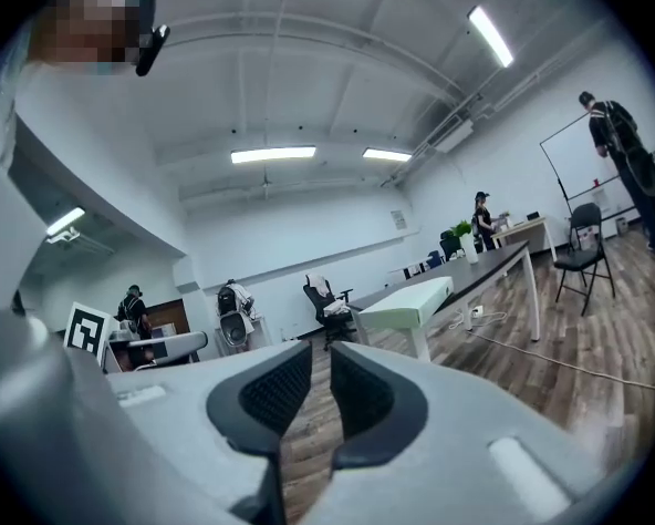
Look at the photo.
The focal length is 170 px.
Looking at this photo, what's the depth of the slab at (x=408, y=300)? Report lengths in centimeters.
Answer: 54.2
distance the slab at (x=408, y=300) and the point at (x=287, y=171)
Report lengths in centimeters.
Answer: 366.5
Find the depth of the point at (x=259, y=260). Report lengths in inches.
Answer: 128.5
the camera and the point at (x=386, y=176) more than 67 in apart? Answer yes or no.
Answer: Yes
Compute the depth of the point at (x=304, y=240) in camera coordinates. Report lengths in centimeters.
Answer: 364.3
